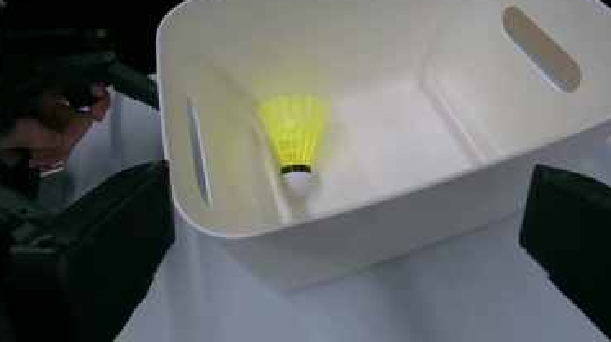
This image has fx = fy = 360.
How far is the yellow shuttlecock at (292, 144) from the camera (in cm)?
30.9
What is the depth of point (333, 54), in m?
0.320
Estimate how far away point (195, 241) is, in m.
0.302
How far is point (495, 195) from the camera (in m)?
0.209
